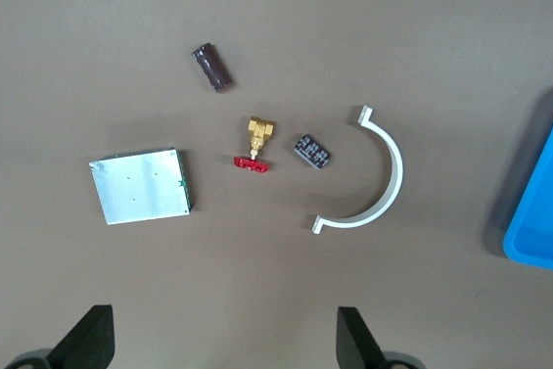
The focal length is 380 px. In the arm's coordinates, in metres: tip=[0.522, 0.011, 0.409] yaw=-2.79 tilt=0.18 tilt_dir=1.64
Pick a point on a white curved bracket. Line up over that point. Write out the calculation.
White curved bracket: pixel (384, 204)
Going straight down, the gripper lands at: (254, 159)
Error right in the picture ≈ 0.187 m
Error up in the picture ≈ -0.070 m
Picture right, in the arm's axes = (cos(yaw), sin(yaw)) = (cos(-2.79), sin(-2.79)) = (-0.939, -0.344)
Picture up, in the arm's axes = (-sin(yaw), cos(yaw)) = (0.344, -0.939)
Move = error right × picture right + error up × picture up = 0.187 × (-0.939, -0.344) + (-0.070) × (0.344, -0.939) = (-0.200, 0.001) m
Target = tip + move = (0.522, 0.011) + (-0.200, 0.001) = (0.322, 0.012) m
Distance to move = √((-0.200)² + 0.001²) = 0.200 m
Lined up before moving (within 0.02 m)? 0.200 ≥ 0.02, so no
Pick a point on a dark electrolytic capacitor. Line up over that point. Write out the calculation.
Dark electrolytic capacitor: pixel (207, 57)
Going straight down, the gripper lands at: (254, 159)
Error right in the picture ≈ -0.061 m
Error up in the picture ≈ 0.138 m
Picture right, in the arm's axes = (cos(yaw), sin(yaw)) = (cos(-2.79), sin(-2.79)) = (-0.939, -0.344)
Picture up, in the arm's axes = (-sin(yaw), cos(yaw)) = (0.344, -0.939)
Move = error right × picture right + error up × picture up = -0.061 × (-0.939, -0.344) + 0.138 × (0.344, -0.939) = (0.105, -0.109) m
Target = tip + move = (0.522, 0.011) + (0.105, -0.109) = (0.627, -0.098) m
Distance to move = √(0.105² + (-0.109)²) = 0.151 m
Lined up before moving (within 0.02 m)? 0.151 ≥ 0.02, so no
